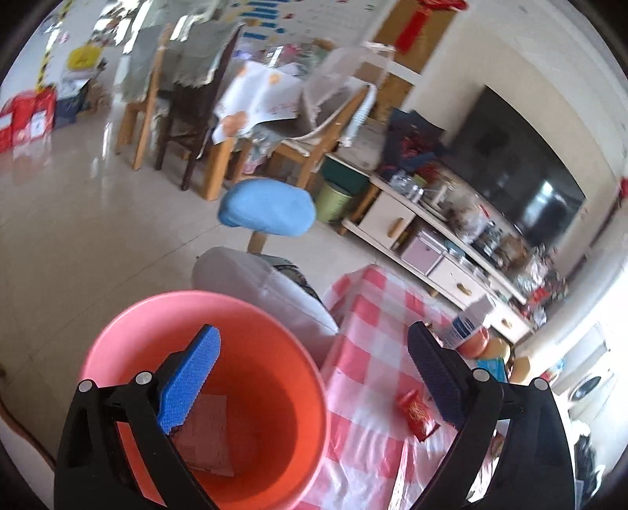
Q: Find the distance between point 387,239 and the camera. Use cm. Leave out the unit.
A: 144.0
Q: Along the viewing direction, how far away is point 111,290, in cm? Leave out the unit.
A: 59.6
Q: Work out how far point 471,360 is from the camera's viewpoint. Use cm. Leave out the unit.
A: 41.5
